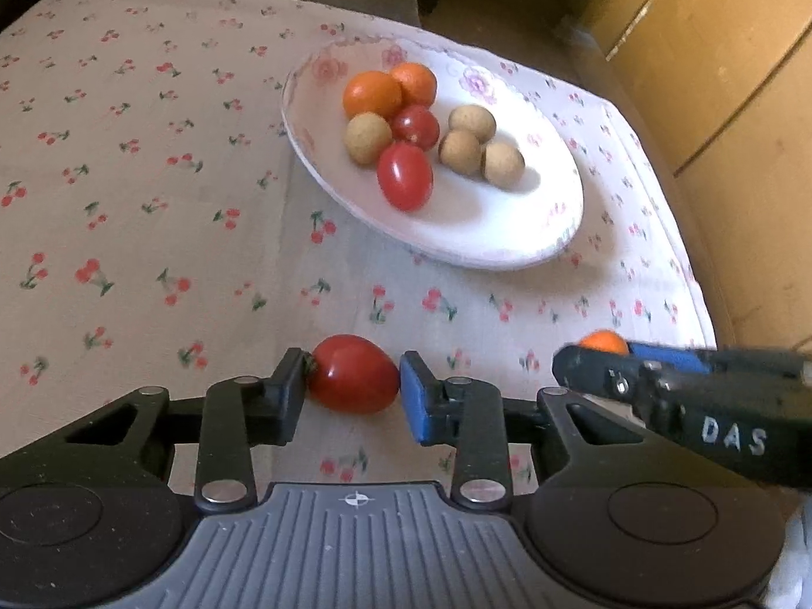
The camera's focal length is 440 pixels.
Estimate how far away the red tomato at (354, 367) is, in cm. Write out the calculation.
Actual size ~ 2.8 cm
Endpoints: (349, 414), (359, 336)
Apparent size = sqrt((359 - 349)**2 + (414 - 336)**2) = 79 px
Distance from the camera = focal length * actual size / apparent size = 440 * 2.8 / 79 = 15.6 cm
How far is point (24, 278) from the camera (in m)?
0.154
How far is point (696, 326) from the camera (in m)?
0.261
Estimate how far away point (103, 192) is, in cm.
18.9
